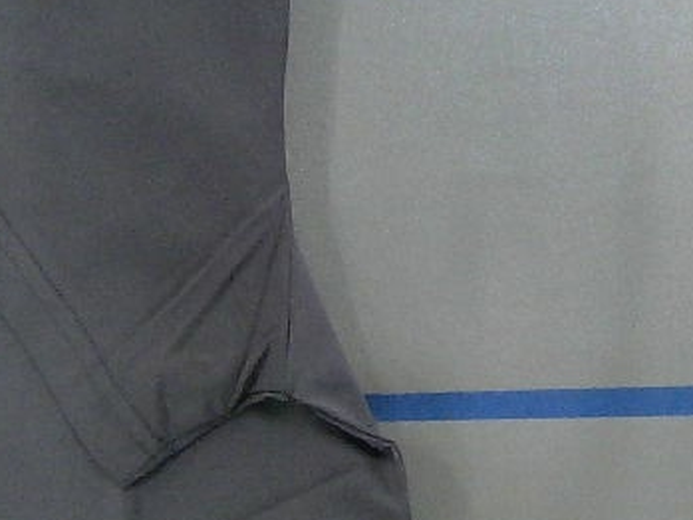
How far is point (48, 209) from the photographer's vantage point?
33.6 cm

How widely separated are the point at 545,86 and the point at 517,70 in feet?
0.036

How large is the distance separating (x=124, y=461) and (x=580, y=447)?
0.159 m

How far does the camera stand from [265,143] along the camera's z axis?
12.79 inches

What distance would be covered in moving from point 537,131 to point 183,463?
6.63 inches

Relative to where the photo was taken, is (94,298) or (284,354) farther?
(94,298)

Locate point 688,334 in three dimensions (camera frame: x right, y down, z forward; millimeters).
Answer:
(114, 25, 301)

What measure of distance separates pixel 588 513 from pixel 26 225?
0.222 meters

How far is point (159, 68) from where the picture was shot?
1.097ft

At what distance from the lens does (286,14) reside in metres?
0.329

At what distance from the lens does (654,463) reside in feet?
0.983

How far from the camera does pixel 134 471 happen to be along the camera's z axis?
0.324 m

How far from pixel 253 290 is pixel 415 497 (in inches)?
3.58

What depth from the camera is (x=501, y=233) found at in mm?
314

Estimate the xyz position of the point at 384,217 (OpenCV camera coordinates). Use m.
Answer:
(0.013, -0.015, 0.321)

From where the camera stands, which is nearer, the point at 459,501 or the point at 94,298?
the point at 459,501

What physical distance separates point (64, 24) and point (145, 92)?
1.57 inches

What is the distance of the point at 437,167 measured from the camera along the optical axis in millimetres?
319

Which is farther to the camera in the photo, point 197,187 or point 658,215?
point 197,187

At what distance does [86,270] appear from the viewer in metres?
0.332

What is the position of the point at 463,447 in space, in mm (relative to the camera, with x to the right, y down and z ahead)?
(40, 64, 310)
